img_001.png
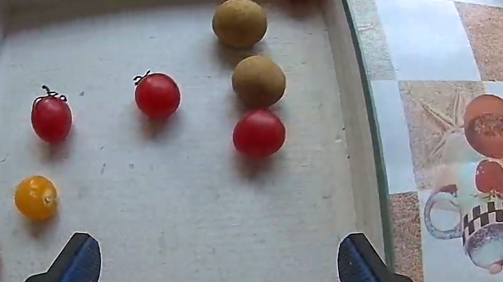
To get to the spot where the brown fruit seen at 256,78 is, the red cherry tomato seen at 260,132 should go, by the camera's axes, 0.1 centimetres to the left, 2.6 centimetres up and 0.7 centimetres forward.
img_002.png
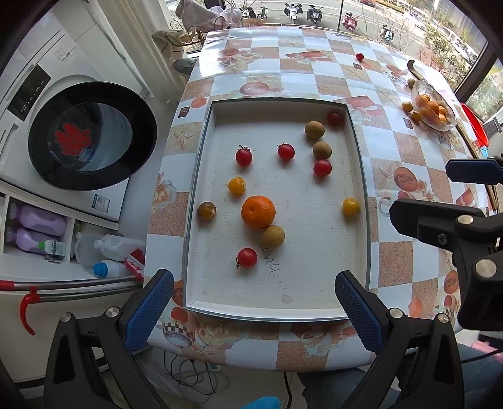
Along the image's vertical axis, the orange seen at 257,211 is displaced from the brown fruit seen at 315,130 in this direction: down.
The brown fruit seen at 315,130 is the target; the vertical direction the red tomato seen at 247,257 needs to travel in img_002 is up.
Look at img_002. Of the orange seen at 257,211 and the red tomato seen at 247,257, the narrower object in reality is the red tomato.
